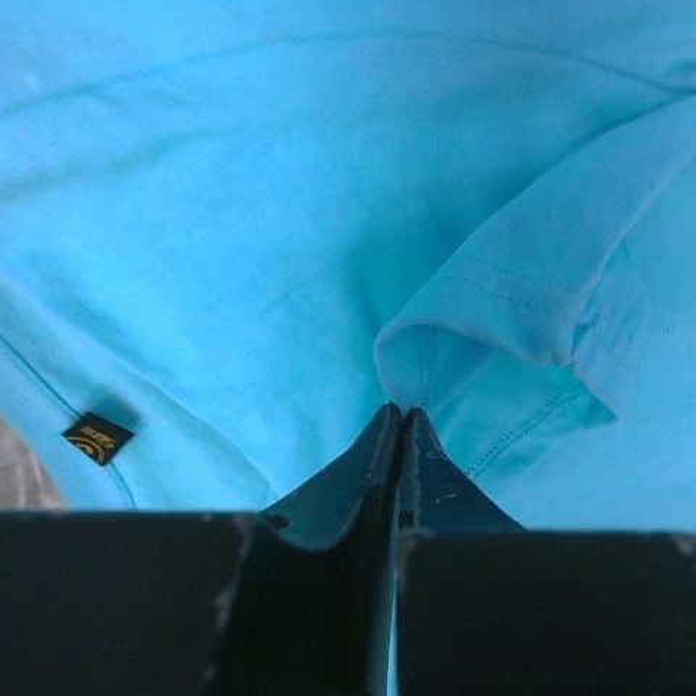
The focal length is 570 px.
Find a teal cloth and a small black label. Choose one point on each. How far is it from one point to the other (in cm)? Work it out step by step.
Teal cloth: pixel (582, 228), depth ~ 15.4 cm
Small black label: pixel (96, 435), depth ~ 17.3 cm
Difference in the image plane ~ 15.6 cm
Depth difference = 17.3 - 15.4 = 1.9 cm
Total distance = sqrt(difference in the image plane**2 + depth difference**2) = sqrt(15.6**2 + 1.9**2) = 15.7 cm
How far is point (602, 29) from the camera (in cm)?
14.0
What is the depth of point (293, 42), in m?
0.135
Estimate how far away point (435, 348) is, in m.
0.172
